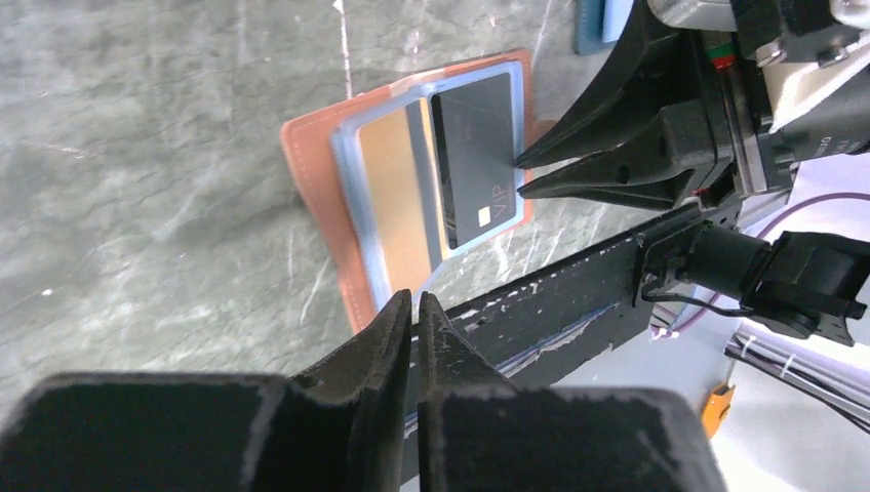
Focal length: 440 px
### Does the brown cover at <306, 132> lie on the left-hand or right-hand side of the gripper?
I'd say left.

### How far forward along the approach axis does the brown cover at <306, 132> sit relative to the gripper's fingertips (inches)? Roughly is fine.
About 3 inches along the axis.

